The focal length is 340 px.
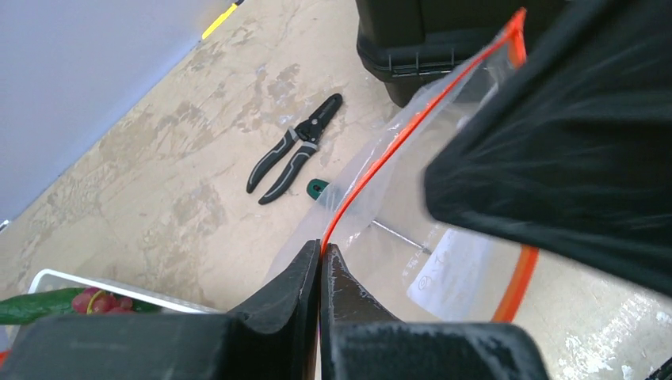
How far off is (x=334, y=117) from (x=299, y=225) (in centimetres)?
14.9

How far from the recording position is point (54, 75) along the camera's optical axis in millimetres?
496

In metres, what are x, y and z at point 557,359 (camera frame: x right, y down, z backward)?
(0.200, 0.154, -0.311)

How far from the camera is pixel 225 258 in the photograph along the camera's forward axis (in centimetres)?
44.2

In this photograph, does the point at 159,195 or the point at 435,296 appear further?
the point at 159,195

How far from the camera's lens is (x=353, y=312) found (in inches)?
2.96

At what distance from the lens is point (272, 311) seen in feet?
0.24

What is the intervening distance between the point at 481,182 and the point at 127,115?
0.65 m

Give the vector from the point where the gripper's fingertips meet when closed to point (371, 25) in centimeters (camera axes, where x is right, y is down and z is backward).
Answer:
(3.4, -16.7, -14.5)

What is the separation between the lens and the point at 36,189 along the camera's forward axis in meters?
0.59

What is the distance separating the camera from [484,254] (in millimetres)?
355

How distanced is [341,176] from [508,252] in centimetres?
20.3

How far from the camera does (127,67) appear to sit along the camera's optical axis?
55.1cm

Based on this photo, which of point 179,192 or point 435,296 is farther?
point 179,192

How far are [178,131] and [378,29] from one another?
37.3 cm

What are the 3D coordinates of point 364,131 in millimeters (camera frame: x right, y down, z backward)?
(31, -77, -434)

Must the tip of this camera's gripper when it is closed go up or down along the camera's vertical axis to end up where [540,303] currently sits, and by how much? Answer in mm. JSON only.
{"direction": "down", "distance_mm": 84}

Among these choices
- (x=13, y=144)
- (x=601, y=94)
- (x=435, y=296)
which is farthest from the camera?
(x=13, y=144)

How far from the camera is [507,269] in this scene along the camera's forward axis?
344mm

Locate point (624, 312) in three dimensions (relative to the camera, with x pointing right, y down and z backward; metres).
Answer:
(0.258, 0.109, -0.306)

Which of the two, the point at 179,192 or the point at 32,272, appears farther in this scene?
the point at 32,272

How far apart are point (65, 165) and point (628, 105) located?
755 millimetres

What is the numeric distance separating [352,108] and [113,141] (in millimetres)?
414

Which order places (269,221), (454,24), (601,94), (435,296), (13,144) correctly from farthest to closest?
(13,144), (269,221), (435,296), (454,24), (601,94)

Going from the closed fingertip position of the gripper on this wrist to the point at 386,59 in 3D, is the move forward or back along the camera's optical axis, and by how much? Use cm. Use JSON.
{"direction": "forward", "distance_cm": 16.8}

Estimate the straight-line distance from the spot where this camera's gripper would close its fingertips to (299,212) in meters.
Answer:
0.28

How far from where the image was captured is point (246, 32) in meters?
0.55
